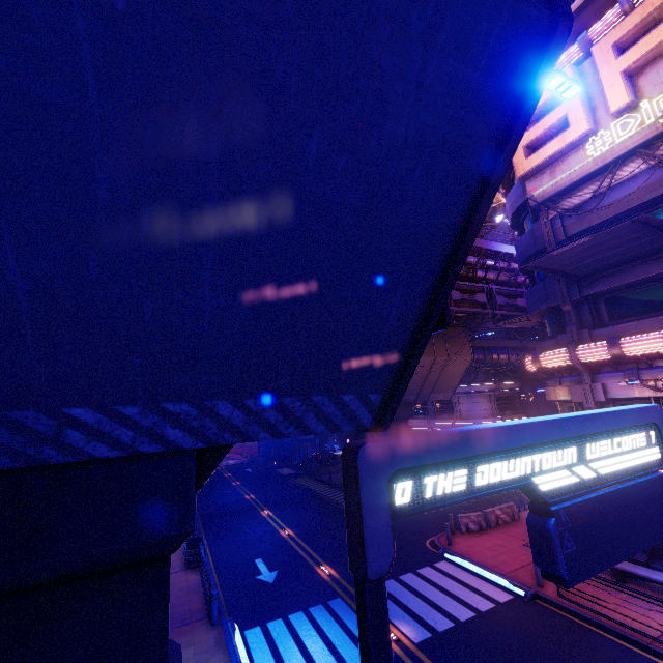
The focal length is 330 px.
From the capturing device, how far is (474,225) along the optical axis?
11.8ft

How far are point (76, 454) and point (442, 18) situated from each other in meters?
5.11

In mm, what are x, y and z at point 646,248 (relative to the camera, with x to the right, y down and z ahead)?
(12095, -3198, 12711)

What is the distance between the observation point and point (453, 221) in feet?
11.6

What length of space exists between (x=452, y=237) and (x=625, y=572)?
57.3 feet

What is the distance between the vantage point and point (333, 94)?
2529mm

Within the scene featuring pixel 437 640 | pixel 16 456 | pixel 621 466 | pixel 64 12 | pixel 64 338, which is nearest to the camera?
pixel 64 12

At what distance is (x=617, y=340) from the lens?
13398 millimetres

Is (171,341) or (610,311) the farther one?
(610,311)

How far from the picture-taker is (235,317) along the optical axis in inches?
127

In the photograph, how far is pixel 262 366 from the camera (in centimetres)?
366

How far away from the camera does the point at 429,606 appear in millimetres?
12773

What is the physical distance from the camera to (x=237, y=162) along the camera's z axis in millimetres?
2543

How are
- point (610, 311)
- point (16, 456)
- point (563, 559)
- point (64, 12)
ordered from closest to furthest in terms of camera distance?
1. point (64, 12)
2. point (16, 456)
3. point (563, 559)
4. point (610, 311)

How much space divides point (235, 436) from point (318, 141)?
3.35 m

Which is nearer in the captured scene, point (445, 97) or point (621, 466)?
point (445, 97)

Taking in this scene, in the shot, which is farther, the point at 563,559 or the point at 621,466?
the point at 621,466

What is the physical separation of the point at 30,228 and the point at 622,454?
6720 millimetres

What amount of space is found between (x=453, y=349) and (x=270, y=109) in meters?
28.6

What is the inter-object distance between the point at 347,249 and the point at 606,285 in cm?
1648

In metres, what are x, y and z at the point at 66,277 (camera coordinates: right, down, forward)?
(-2.03, -0.42, 2.54)

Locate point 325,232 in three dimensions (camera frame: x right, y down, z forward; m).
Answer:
(-0.05, -0.93, 3.10)

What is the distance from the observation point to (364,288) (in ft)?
11.8
